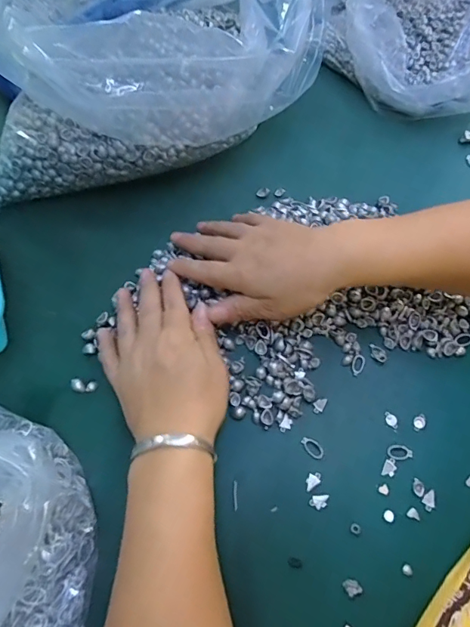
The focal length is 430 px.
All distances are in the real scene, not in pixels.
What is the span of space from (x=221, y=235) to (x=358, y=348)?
15.5cm

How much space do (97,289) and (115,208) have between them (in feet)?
0.308

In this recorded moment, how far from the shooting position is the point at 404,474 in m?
0.327

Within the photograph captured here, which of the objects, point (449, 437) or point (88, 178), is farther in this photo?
point (88, 178)

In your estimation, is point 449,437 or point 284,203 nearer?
point 449,437

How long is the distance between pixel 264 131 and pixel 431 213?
0.236m

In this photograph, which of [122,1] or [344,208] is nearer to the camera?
[344,208]

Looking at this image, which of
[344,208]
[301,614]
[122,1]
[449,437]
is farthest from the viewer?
[122,1]

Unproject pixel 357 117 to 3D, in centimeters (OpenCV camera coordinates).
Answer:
(14.4, -23.1, 47.7)

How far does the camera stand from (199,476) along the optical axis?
0.288m

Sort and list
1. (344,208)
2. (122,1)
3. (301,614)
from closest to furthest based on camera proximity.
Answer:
(301,614) → (344,208) → (122,1)

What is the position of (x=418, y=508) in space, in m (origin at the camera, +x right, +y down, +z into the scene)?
(0.130, 0.135, 0.317)

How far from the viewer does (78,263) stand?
1.382 feet

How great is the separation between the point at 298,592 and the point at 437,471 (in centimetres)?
12.7

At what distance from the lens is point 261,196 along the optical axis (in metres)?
0.439

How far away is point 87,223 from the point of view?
17.34 inches

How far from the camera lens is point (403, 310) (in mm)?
371

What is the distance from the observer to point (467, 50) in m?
0.433

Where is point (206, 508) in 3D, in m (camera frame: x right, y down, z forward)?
(-0.017, 0.117, 0.284)

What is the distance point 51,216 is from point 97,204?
48mm

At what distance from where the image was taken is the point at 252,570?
312mm

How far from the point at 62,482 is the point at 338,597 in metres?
0.201

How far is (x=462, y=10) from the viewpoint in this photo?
43.4cm
